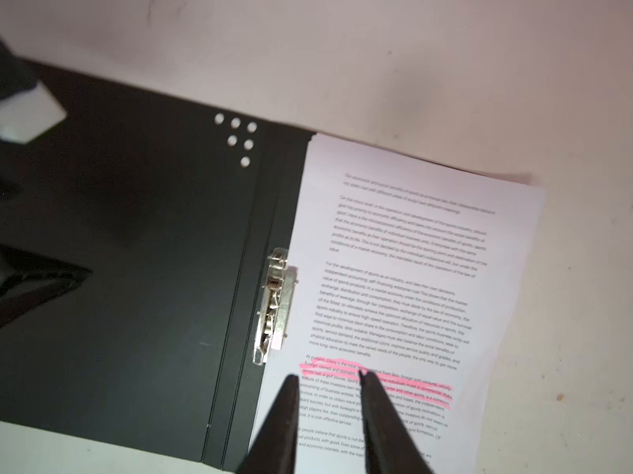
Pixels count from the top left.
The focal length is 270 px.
In this image, how far are the gripper's fingertips from the clip at 274,303? 16.0 cm
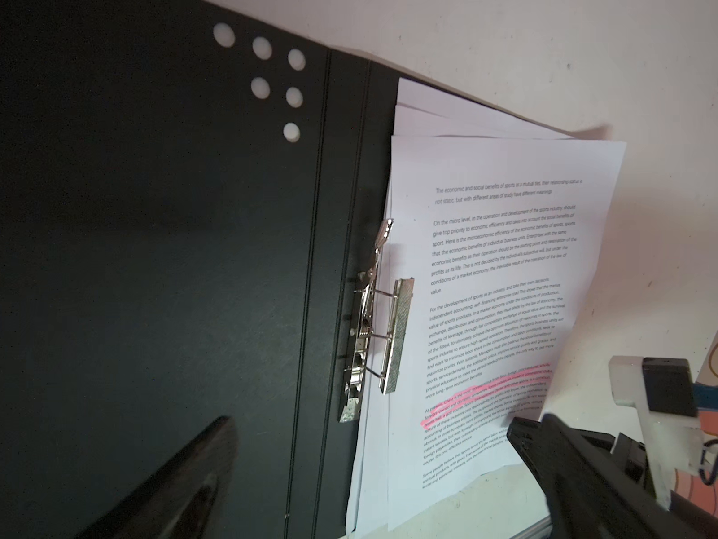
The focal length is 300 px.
In this image, how far are the gripper's fingertips from the files at 483,280? 16.5 cm
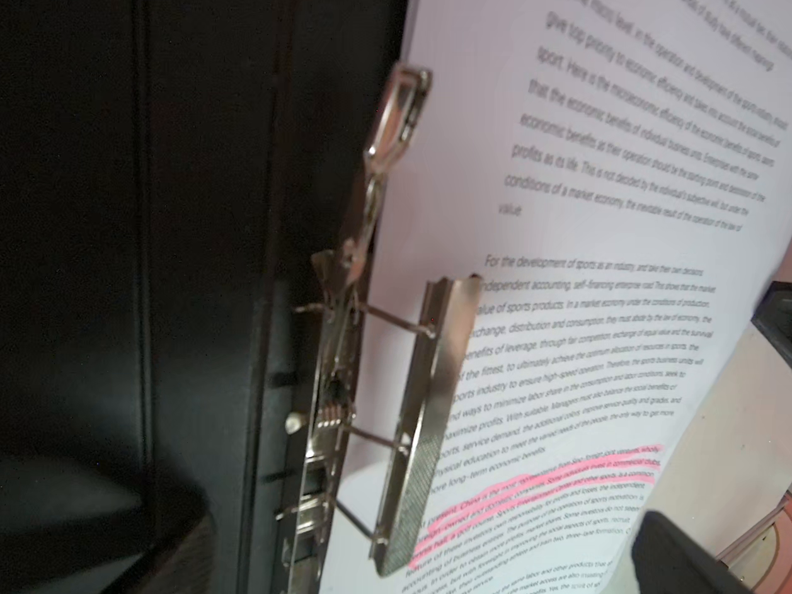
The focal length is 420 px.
In this image, how far are the gripper's fingertips from the raised spine clip at 423,429? 2.8 cm
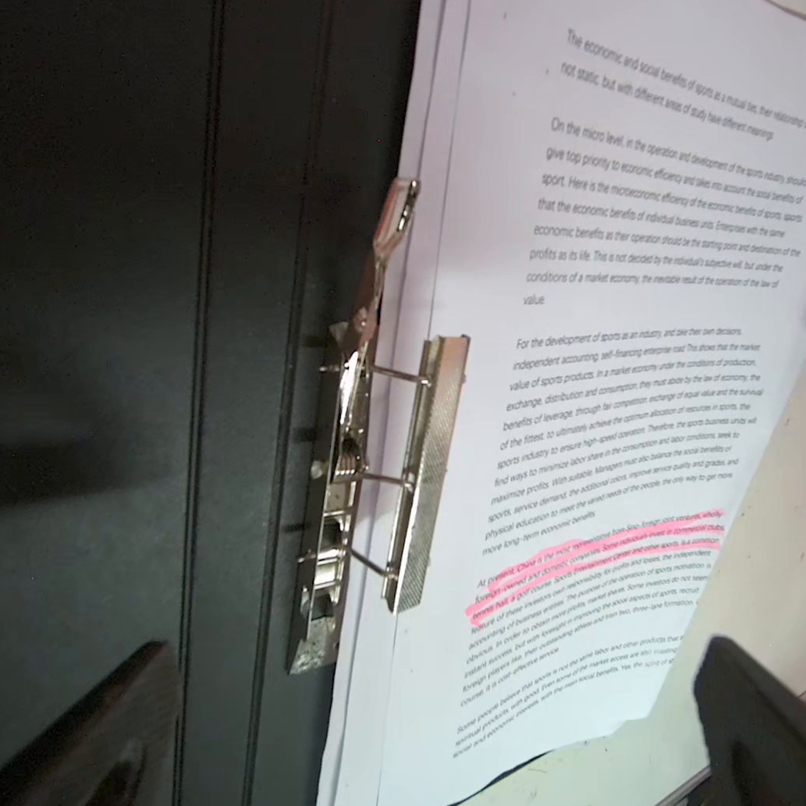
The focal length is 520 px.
In this image, how far are the gripper's fingertips from the metal clip at 405,477? 4.5 cm
